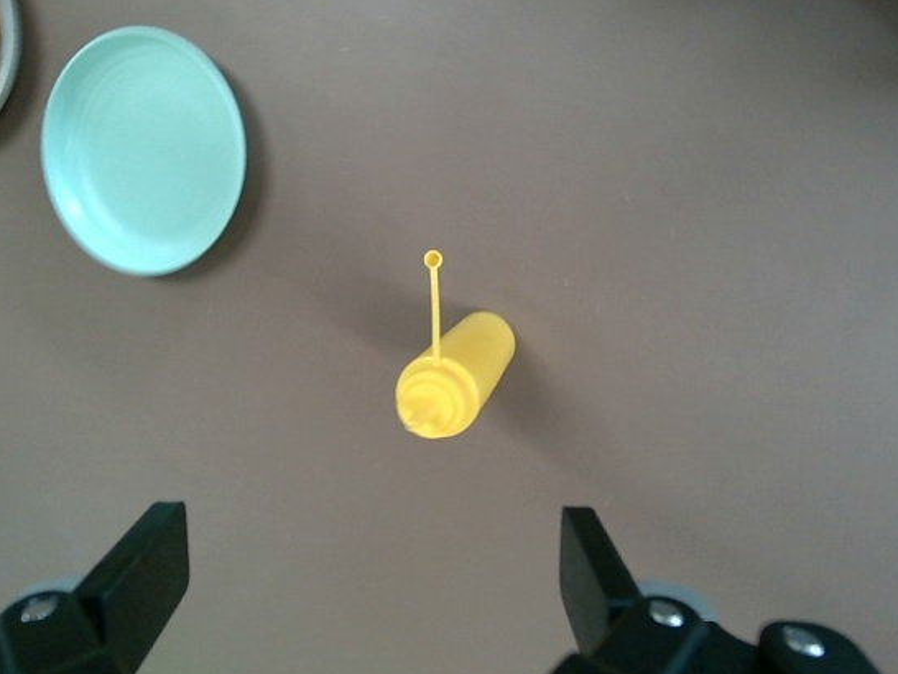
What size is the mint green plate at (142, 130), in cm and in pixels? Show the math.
Actual span ~ 20.1 cm
Opposite edges: (143, 27), (143, 275)
Span in the image = 275 - 27 = 248 px
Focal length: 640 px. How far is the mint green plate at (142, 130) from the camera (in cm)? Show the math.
Depth = focal length * actual span / span in the image = 640 * 20.1 / 248 = 51.9 cm
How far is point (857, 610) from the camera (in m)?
0.432
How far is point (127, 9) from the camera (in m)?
0.534
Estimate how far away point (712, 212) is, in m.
0.425
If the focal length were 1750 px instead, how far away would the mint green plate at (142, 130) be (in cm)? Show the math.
Depth = focal length * actual span / span in the image = 1750 * 20.1 / 248 = 141.8 cm
